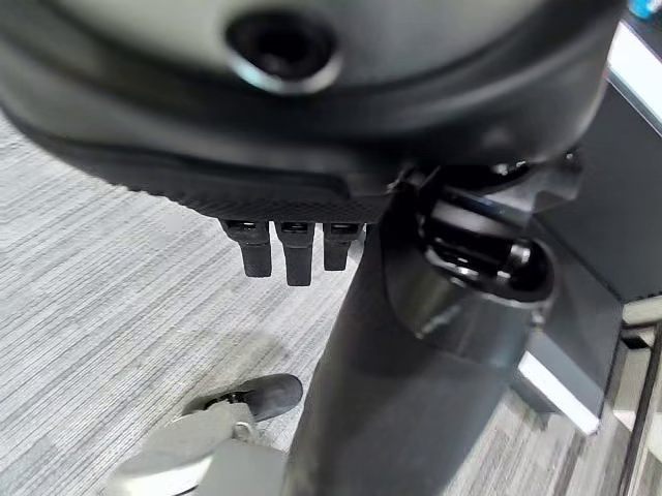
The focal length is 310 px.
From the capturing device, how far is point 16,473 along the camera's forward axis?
1.484 ft

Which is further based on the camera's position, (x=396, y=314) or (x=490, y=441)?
(x=490, y=441)

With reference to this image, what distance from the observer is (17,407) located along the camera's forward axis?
0.47m

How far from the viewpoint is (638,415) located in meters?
0.61

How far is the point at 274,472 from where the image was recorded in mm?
246

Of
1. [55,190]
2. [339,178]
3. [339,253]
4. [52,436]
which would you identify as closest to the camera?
[339,178]

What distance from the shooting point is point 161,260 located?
59.8cm

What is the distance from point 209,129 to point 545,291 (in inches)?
2.80

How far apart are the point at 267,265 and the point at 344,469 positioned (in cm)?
9.8

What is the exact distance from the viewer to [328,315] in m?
0.68

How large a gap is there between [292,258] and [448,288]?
108mm

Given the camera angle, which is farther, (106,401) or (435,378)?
(106,401)

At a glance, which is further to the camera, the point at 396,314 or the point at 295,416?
the point at 295,416

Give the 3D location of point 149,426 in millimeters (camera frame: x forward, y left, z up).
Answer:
(524, 327, -278)

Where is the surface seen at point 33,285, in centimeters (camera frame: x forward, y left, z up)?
(52.4, 52.5, -4.3)

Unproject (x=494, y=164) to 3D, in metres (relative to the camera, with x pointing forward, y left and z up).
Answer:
(0.062, -0.029, 0.019)

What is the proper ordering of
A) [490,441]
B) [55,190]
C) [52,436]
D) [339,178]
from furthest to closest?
[490,441], [55,190], [52,436], [339,178]

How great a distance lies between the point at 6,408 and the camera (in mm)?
470

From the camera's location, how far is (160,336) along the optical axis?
1.853 feet

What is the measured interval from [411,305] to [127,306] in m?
0.64

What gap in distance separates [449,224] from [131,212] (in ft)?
2.28

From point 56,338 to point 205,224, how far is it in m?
0.30

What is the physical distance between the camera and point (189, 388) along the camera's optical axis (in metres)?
0.56
